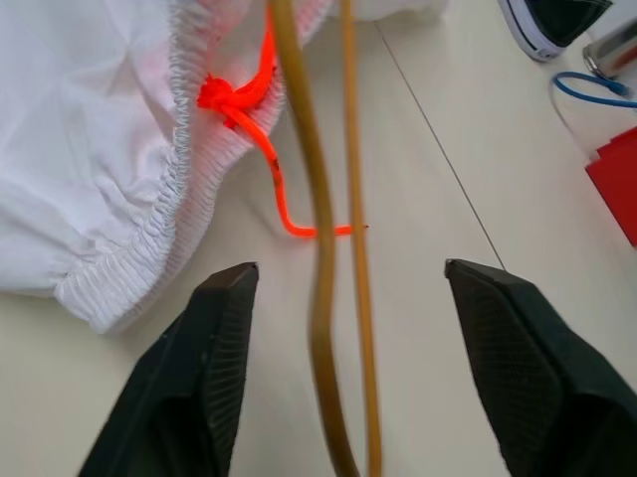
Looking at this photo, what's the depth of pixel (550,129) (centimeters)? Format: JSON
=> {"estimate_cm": 40.5}
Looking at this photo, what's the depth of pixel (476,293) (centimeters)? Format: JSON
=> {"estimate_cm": 8.5}
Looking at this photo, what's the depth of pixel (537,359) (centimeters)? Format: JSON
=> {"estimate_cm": 6.2}
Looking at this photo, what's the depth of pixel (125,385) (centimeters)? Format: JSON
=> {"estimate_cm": 6.2}
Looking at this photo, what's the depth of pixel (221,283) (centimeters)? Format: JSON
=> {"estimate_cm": 8.1}
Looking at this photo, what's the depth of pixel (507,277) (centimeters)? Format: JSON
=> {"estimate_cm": 8.0}
